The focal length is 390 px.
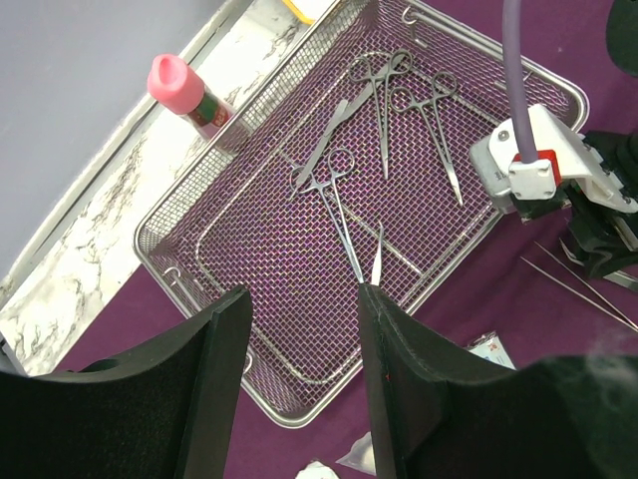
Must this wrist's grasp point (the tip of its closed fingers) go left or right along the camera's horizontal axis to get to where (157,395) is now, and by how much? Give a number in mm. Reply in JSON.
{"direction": "left", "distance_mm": 20}

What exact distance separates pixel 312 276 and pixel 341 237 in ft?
0.164

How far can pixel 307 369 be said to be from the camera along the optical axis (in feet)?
1.227

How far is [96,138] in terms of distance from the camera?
0.499m

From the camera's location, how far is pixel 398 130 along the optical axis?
1.291 ft

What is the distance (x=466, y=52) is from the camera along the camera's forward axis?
1.109ft

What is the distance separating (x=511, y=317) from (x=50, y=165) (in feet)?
1.782

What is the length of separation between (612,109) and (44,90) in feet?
1.867

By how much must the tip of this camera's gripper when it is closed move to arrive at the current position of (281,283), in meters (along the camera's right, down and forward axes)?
(-0.035, 0.021, 0.252)

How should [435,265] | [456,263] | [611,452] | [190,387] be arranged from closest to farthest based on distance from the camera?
[611,452] < [190,387] < [456,263] < [435,265]

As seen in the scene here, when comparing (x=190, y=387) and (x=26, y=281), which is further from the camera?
(x=26, y=281)

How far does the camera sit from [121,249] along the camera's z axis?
1.538 feet

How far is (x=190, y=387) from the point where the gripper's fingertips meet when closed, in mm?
72

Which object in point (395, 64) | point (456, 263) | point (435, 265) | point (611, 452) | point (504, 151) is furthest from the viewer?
point (395, 64)

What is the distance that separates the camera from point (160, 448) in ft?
0.217

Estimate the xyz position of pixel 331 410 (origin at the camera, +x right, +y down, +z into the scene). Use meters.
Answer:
(0.008, 0.153, 0.361)

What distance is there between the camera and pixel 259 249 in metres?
0.412

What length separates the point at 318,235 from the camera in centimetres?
39.8

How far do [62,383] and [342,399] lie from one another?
0.347 metres

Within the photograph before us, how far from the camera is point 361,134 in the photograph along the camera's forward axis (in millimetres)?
405

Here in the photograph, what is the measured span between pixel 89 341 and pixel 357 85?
0.421 metres

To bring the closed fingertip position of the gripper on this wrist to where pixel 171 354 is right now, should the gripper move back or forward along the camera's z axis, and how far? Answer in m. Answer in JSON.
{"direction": "back", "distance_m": 0.069}

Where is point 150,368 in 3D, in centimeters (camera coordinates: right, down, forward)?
(-3.1, 2.2, 7.0)

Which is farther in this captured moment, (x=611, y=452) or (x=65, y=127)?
(x=65, y=127)

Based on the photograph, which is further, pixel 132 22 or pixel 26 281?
pixel 26 281

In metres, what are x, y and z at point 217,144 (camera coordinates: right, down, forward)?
(-0.104, -0.099, 0.386)

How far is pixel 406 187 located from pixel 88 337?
15.68 inches
